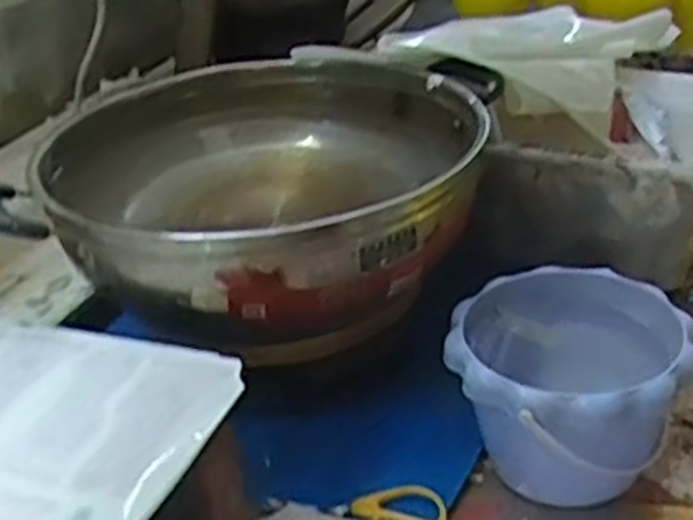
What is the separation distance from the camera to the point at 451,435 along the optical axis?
70.2cm

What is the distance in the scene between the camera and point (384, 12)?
165.5 cm

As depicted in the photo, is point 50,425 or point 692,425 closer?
point 50,425

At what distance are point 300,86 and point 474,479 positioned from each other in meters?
0.356

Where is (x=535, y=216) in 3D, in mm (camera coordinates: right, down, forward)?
(173, -40, 860)

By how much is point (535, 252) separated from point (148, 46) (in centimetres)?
83.3

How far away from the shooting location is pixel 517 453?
594 millimetres

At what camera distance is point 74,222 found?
2.060ft

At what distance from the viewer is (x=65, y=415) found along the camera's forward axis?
21.51 inches

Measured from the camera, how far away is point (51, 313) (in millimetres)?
830

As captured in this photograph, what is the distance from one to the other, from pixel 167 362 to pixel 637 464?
0.303 metres

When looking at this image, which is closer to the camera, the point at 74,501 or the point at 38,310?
the point at 74,501

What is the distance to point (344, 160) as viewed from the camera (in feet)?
2.460

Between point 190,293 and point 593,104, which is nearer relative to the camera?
point 190,293

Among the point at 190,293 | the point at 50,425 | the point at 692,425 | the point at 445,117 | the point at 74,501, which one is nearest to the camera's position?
the point at 74,501

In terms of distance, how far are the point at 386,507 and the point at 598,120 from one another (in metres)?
0.383

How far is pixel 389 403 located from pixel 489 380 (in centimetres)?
23.1

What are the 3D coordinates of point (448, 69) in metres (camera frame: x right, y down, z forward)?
(0.085, -0.158, 0.782)

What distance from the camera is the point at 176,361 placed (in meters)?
0.580

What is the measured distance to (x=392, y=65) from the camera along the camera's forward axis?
0.812m

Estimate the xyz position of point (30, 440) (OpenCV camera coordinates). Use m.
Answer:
(-0.174, 0.099, 0.528)

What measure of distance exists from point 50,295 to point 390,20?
3.172 ft

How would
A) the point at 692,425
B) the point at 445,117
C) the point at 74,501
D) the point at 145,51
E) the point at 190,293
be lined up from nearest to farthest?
the point at 74,501 < the point at 190,293 < the point at 692,425 < the point at 445,117 < the point at 145,51
